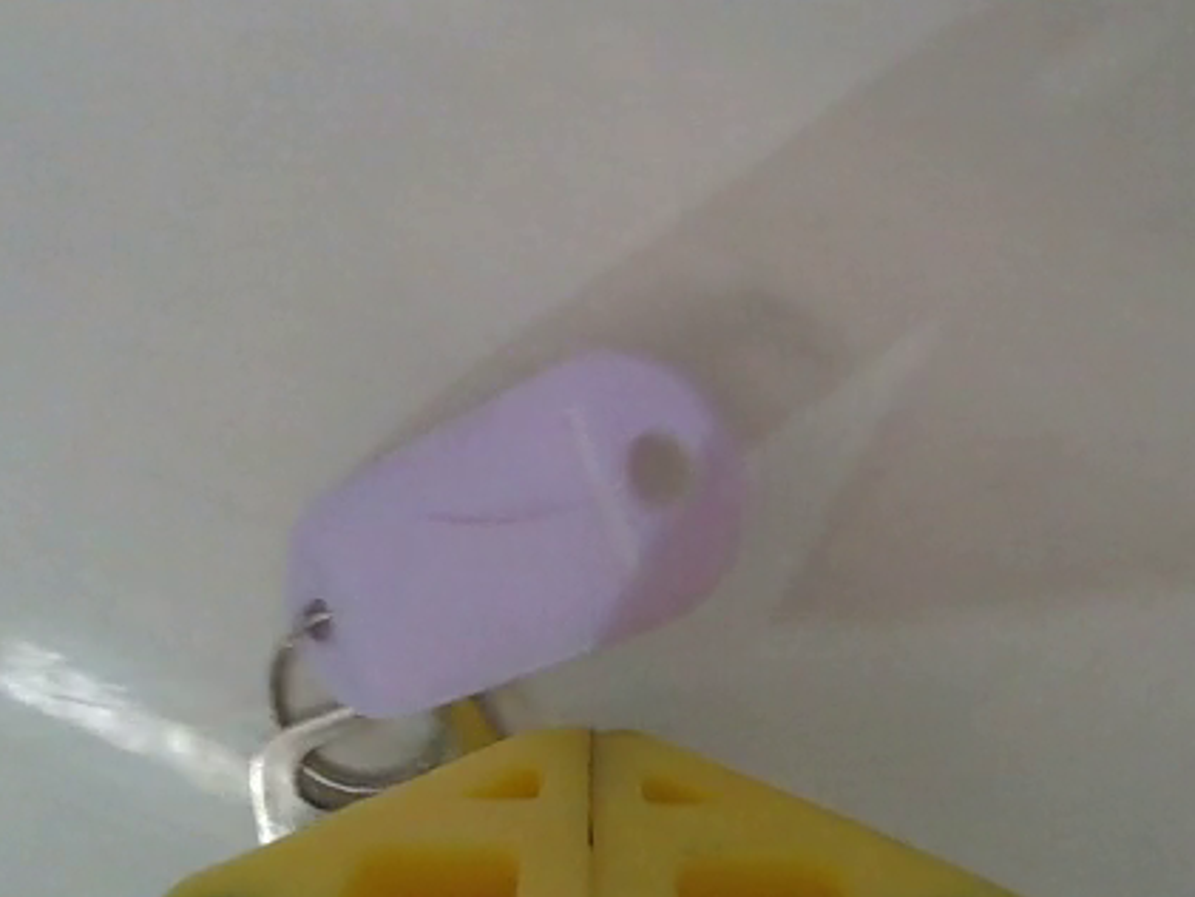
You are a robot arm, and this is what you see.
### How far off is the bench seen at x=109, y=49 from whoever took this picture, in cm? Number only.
11.2

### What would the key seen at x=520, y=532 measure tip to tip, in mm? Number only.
47

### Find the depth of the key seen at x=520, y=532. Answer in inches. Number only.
4.1

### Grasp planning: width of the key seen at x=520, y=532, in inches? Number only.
1.0

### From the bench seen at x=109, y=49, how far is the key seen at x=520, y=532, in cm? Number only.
6.4

